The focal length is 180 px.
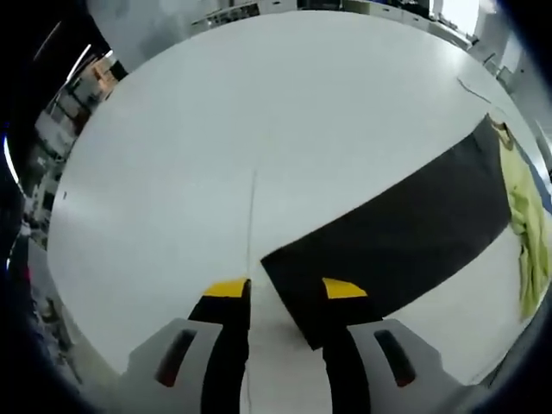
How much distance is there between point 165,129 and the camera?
0.723 ft

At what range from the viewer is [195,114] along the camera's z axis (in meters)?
0.218

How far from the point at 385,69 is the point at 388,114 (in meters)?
0.133

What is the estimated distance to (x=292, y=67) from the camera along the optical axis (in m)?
0.228

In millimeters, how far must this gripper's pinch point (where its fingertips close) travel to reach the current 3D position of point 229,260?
44

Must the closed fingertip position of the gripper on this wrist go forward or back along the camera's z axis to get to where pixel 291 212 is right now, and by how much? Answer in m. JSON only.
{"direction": "forward", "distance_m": 0.024}

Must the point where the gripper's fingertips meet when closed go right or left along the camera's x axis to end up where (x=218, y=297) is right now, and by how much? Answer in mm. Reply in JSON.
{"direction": "left", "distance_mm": 32}

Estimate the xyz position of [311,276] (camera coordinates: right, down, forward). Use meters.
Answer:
(0.021, 0.054, 0.125)

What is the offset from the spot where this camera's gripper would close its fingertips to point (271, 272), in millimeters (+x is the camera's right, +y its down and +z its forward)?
(-7, 3, 7)

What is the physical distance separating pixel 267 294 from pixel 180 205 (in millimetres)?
121

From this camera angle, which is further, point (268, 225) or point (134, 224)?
point (134, 224)

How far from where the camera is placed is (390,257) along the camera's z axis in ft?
0.395

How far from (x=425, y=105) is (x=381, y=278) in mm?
242

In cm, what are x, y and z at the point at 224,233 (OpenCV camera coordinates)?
(-5.0, 2.6, 14.9)

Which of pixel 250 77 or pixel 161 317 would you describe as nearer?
pixel 161 317

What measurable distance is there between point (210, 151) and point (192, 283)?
0.449 ft

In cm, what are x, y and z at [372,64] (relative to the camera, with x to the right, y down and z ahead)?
(15.1, -23.6, 21.7)

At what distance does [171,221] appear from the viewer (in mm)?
162

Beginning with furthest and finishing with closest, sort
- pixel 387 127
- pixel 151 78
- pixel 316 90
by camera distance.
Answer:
pixel 151 78, pixel 316 90, pixel 387 127

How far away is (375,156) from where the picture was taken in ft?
0.509

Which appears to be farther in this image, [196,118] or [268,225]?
[196,118]

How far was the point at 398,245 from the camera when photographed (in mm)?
122

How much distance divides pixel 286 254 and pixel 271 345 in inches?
3.04

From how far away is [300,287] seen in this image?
0.123 metres

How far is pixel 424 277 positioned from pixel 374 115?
175 millimetres

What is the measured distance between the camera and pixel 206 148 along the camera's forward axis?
188 millimetres

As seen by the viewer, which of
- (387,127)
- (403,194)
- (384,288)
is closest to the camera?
(384,288)
